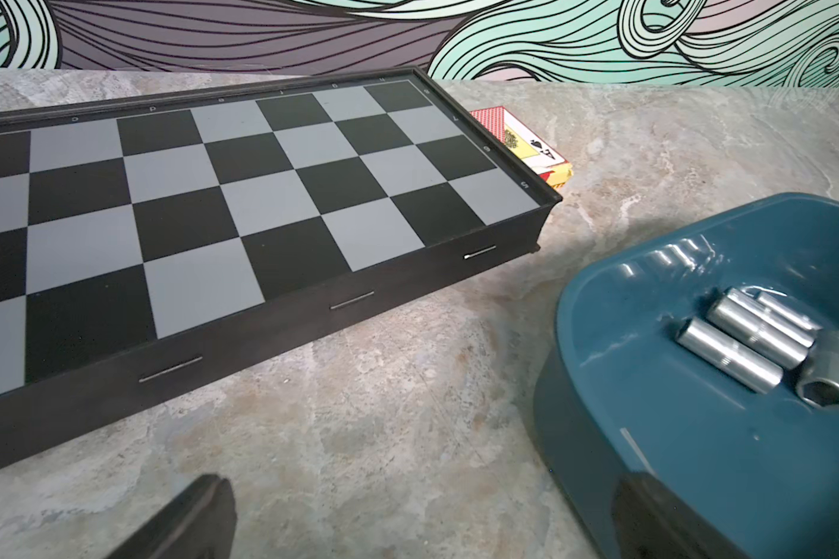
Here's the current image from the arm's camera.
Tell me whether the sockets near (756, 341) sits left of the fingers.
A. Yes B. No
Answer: B. No
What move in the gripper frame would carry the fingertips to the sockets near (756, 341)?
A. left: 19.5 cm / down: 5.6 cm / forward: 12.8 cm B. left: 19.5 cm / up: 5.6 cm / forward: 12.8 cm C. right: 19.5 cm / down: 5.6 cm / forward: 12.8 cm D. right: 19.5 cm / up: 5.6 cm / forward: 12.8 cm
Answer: C. right: 19.5 cm / down: 5.6 cm / forward: 12.8 cm
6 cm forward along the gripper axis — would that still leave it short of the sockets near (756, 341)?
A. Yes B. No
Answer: A. Yes
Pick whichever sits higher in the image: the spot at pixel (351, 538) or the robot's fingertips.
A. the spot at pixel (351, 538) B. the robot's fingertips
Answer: B. the robot's fingertips
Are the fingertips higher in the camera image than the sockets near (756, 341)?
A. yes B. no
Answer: B. no
